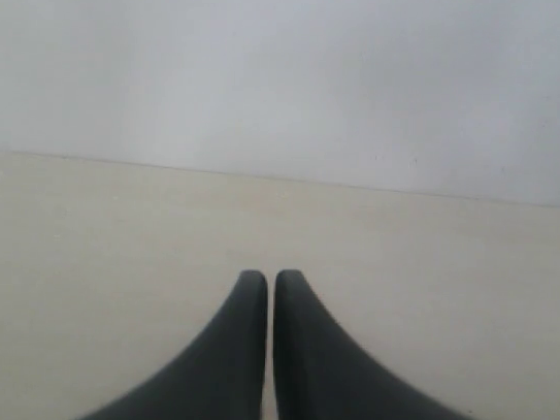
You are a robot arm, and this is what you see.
| deeper object, point (x=445, y=210) vs the desk at (x=71, y=238) | point (x=445, y=210) |
| point-to-point distance the desk at (x=71, y=238)–point (x=425, y=245) | 15.2in |
| camera-nearest of point (x=425, y=245) and point (x=79, y=170) | point (x=425, y=245) |
| point (x=357, y=202) distance to camera | 26.3in |
| spatial distance point (x=376, y=71) to point (x=79, y=170) | 16.4in |
| point (x=294, y=87) depth from viewpoint | 25.5in |
